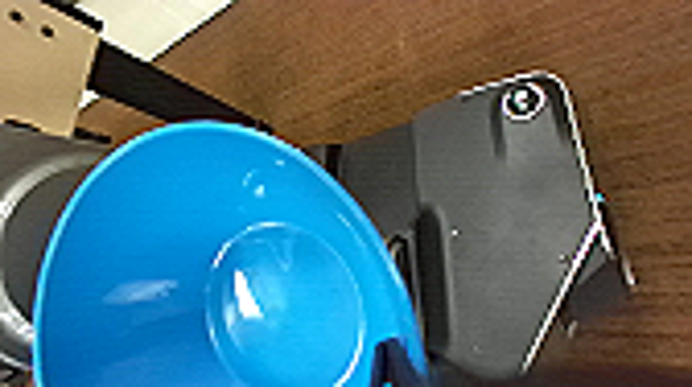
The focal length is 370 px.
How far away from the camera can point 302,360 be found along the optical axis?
18.4 centimetres

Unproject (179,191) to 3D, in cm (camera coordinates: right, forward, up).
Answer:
(-7.8, 17.5, 0.1)

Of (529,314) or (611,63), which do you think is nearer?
(529,314)

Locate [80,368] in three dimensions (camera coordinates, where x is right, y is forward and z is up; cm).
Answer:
(-12.1, 17.0, -8.0)

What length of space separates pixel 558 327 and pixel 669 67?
44.3 cm

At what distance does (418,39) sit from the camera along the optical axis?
0.851 metres

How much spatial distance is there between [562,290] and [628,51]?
433 mm

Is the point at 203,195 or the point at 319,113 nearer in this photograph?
the point at 203,195

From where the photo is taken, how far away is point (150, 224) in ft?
0.585

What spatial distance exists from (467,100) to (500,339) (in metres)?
0.359

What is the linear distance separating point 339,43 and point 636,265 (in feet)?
2.536

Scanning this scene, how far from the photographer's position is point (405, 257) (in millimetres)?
515

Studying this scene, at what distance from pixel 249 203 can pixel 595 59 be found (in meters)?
0.678

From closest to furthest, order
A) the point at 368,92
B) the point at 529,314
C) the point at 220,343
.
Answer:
the point at 220,343 → the point at 529,314 → the point at 368,92

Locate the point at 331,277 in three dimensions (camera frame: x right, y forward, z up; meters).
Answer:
(-0.006, 0.175, -0.040)

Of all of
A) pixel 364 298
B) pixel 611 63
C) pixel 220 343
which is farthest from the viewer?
pixel 611 63

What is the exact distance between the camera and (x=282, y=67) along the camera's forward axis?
40.34 inches

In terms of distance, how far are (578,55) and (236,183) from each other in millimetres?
686

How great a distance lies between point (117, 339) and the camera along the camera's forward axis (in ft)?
0.588

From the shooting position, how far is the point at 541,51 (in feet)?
2.207

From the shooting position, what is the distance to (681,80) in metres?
0.561

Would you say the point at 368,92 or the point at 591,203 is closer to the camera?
the point at 591,203

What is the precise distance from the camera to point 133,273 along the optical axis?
182mm
